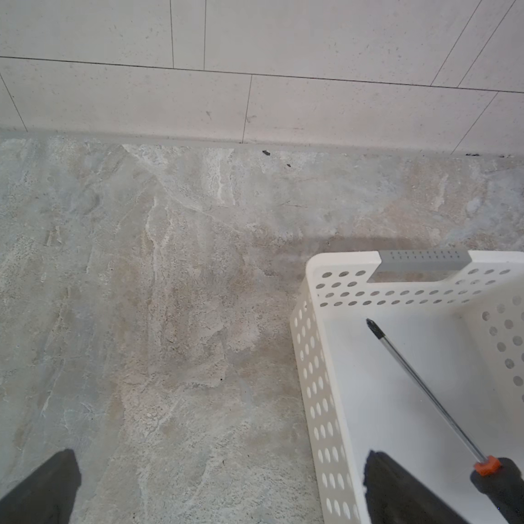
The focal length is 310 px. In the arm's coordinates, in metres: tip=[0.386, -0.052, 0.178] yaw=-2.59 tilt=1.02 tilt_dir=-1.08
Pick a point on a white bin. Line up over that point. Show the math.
White bin: at (489, 333)
Going straight down, the gripper lands at: (212, 466)
Gap right in the image: about 0.264 m
Gap up in the image: about 0.101 m
Image right, in the arm's axes = (cos(yaw), sin(yaw)) = (cos(-2.59), sin(-2.59)) = (-0.852, -0.524)
Image up, in the arm's axes = (-sin(yaw), cos(yaw)) = (0.524, -0.852)
Move = gap right * image right + gap up * image up = 0.264 * (-0.852, -0.524) + 0.101 * (0.524, -0.852) = (-0.172, -0.224) m
Target = tip + move = (0.386, -0.052) + (-0.172, -0.224) = (0.214, -0.276) m
Length of the move = sqrt((-0.172)^2 + (-0.224)^2) = 0.282 m
Lined up already (within 0.02 m)? 0.282 >= 0.02, so no
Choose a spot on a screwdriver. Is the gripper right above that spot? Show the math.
Screwdriver: at (495, 476)
Going straight down, the gripper lands at: (212, 466)
Gap right in the image: about 0.194 m
Gap up in the image: about -0.008 m
Image right, in the arm's axes = (cos(yaw), sin(yaw)) = (cos(-2.59), sin(-2.59)) = (-0.852, -0.524)
Image up, in the arm's axes = (-sin(yaw), cos(yaw)) = (0.524, -0.852)
Move = gap right * image right + gap up * image up = 0.194 * (-0.852, -0.524) + (-0.008) * (0.524, -0.852) = (-0.169, -0.095) m
Target = tip + move = (0.386, -0.052) + (-0.169, -0.095) = (0.217, -0.147) m
Length of the move = sqrt((-0.169)^2 + (-0.095)^2) = 0.194 m
Lined up (within 0.02 m)? 0.194 >= 0.02, so no
